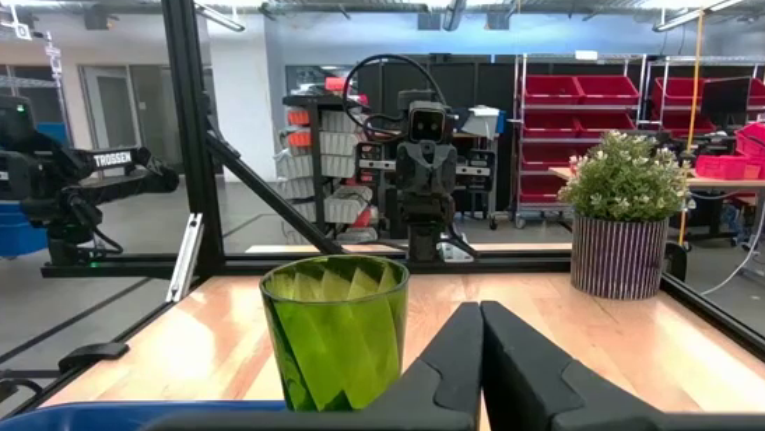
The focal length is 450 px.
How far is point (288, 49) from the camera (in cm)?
522.7
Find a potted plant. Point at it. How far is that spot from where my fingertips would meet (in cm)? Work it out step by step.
Where the fingertips would meet: pixel (477, 319), depth ≈ 10.9 cm
Potted plant: pixel (624, 191), depth ≈ 60.3 cm
Ahead = object depth - fingertip depth = 60.3 - 10.9 = 49.4 cm
Right of the fingertips ≈ 24.5 cm
Down from the fingertips ≈ -8.7 cm
Distance = sqrt(ahead^2 + right^2 + down^2) = sqrt(49.4^2 + 24.5^2 + (-8.7)^2) = 55.8 cm
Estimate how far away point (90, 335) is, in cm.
225.0
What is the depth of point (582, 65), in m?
4.250
